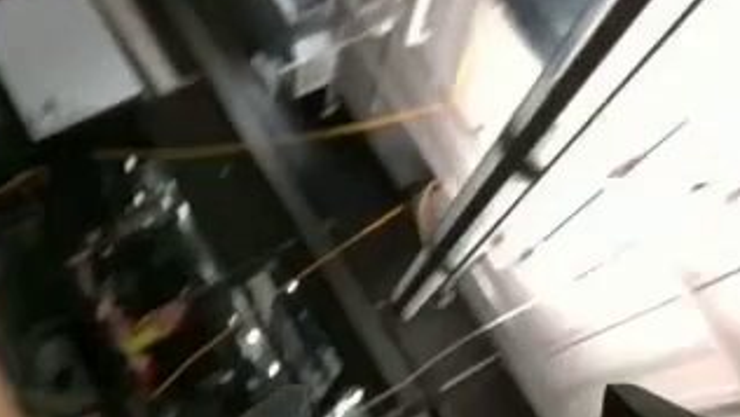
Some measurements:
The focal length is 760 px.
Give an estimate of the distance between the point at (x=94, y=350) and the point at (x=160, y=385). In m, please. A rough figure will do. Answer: 0.4 m
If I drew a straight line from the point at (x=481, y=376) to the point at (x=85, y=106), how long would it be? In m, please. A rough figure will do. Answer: 3.0 m
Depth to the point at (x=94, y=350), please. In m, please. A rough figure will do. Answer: 4.5 m
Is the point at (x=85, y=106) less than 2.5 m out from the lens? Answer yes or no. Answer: No
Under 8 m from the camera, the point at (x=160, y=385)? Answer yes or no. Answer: Yes
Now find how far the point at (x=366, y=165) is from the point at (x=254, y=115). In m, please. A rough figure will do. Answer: 0.8 m
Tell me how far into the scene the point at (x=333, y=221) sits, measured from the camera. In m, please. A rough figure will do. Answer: 4.9 m
